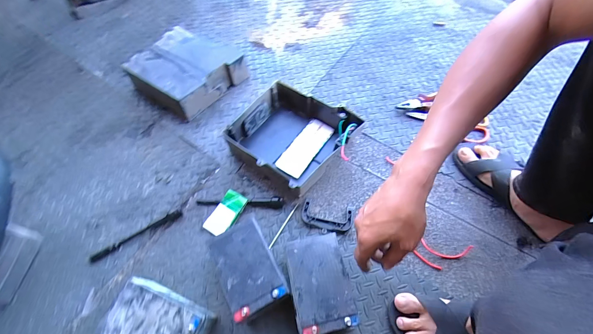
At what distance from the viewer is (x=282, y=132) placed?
2.370ft

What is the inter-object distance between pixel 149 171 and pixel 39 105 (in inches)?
16.79

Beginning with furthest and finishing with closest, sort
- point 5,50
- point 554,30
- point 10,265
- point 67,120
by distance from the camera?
point 5,50 → point 67,120 → point 10,265 → point 554,30

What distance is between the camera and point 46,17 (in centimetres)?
96.6

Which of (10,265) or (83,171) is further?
(83,171)

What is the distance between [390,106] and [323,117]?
0.194 meters

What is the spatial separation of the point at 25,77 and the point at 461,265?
1278 mm

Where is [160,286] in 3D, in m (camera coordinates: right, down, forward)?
(-0.266, 0.233, 0.535)

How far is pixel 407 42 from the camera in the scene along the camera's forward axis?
2.727 feet

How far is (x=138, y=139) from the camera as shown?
726mm

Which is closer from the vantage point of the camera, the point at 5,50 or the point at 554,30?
the point at 554,30

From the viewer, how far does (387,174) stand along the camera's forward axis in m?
0.657

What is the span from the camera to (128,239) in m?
0.593

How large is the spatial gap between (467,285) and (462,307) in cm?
8.1

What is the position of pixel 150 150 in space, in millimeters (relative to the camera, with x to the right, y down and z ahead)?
(-380, -42, 709)

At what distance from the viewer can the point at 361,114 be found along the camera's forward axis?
74.4 cm

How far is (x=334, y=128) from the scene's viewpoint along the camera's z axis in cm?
71.4

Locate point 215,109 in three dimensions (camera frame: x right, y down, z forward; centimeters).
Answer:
(-22.9, -16.3, 76.9)

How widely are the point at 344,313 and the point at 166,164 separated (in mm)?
534

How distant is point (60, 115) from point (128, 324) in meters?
0.643

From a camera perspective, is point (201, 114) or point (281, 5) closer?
point (201, 114)

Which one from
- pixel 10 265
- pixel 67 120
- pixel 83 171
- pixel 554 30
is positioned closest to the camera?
pixel 554 30

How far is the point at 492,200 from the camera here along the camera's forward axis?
0.611 metres
